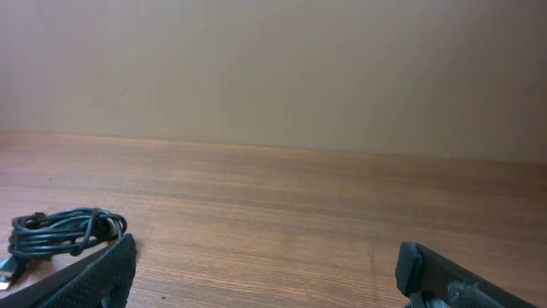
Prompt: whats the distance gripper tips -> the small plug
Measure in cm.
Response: 37.3 centimetres.

